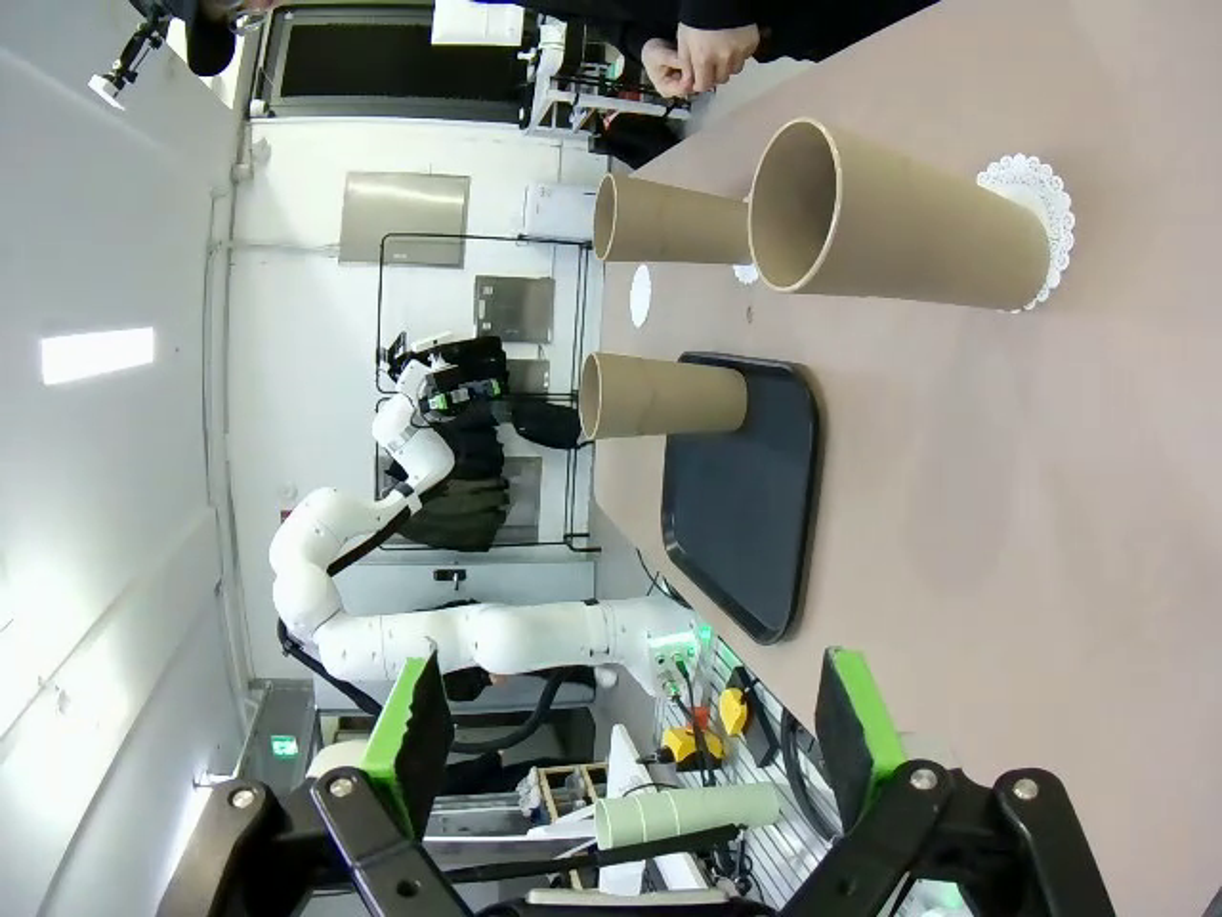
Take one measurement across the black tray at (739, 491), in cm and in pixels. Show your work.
Actual size ≈ 26.6 cm
Edges: (728, 615), (752, 360)
Apparent size = √((752 − 728)² + (615 − 360)²) = 256 px
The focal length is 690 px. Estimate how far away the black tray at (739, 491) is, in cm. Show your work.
Distance = focal length × actual size ÷ apparent size = 690 × 26.6 ÷ 256 = 71.7 cm
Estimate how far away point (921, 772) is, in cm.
9.4
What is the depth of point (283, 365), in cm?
402.9
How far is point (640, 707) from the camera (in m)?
3.880
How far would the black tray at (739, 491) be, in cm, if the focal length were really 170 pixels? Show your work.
Distance = focal length × actual size ÷ apparent size = 170 × 26.6 ÷ 256 = 17.7 cm
